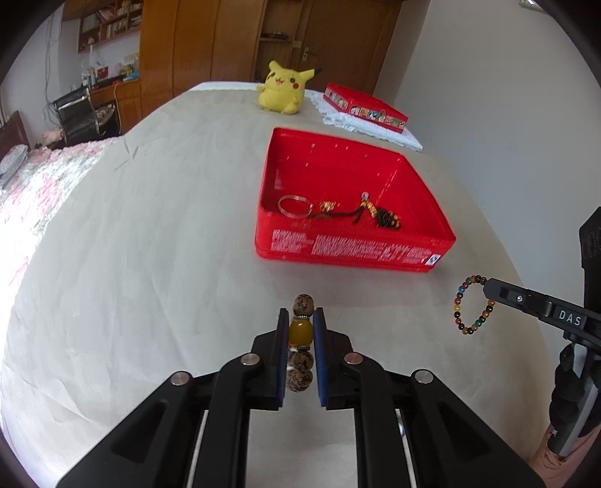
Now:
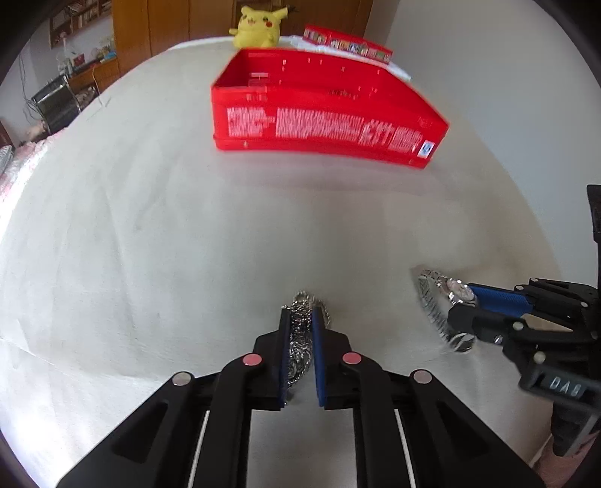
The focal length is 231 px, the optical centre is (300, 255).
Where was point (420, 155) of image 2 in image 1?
[427, 263]
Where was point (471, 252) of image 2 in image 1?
[457, 347]
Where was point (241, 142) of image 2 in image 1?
[281, 255]
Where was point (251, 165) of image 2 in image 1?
[290, 279]
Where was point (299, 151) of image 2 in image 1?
[328, 264]
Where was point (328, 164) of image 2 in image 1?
[351, 279]
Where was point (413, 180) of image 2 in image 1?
[418, 287]
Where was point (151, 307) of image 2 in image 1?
hidden
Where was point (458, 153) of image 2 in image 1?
[460, 243]
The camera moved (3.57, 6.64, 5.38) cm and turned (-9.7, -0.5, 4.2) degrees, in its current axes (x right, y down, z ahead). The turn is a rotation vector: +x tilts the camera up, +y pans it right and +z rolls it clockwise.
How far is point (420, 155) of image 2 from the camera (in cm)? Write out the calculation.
Match in image 1: (427, 263)
Lens distortion: too large to triangulate
Estimated depth ≈ 22.0 cm
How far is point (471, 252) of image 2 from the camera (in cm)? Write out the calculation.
Match in image 1: (457, 347)
Lens distortion: too large to triangulate
Estimated depth ≈ 18.9 cm
